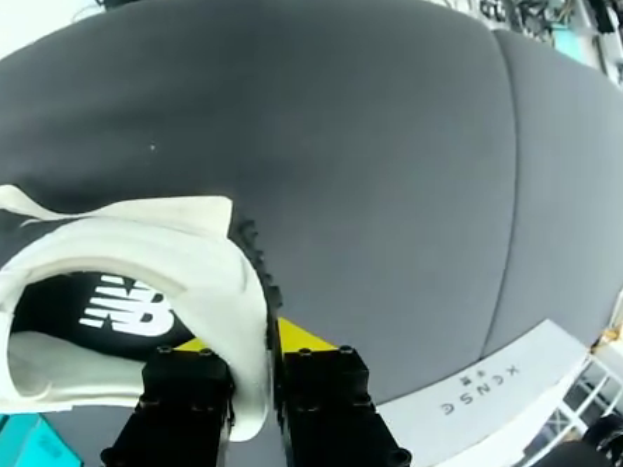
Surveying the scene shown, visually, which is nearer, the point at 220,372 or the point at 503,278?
the point at 220,372

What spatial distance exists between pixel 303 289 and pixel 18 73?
29.1cm

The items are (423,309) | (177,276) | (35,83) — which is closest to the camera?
(177,276)

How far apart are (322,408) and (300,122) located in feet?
0.545

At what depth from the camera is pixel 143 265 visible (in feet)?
0.304

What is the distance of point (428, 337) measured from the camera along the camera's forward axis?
0.274m

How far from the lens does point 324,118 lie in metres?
0.189

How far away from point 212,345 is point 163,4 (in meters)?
0.209

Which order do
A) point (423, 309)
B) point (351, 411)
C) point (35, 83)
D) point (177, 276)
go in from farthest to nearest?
point (423, 309) → point (35, 83) → point (177, 276) → point (351, 411)

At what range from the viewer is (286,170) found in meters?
0.193

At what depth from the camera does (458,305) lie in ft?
0.889

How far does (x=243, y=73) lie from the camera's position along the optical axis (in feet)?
0.548

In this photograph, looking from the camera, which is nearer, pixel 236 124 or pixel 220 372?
pixel 220 372

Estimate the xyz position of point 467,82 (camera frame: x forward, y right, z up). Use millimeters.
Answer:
(206, 142, 123)

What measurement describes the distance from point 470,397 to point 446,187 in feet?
0.807

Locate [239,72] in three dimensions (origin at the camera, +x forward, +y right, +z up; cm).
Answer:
(16.6, -4.3, 10.4)

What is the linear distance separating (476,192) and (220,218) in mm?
216

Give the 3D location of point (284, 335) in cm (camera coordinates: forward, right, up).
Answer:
(10.4, -0.9, -3.7)

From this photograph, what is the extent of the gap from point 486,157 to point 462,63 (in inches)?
3.32

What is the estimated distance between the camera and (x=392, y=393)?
0.291 meters

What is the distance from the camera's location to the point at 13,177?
5.53 inches

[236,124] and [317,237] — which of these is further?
[317,237]

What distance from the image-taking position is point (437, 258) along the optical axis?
245mm
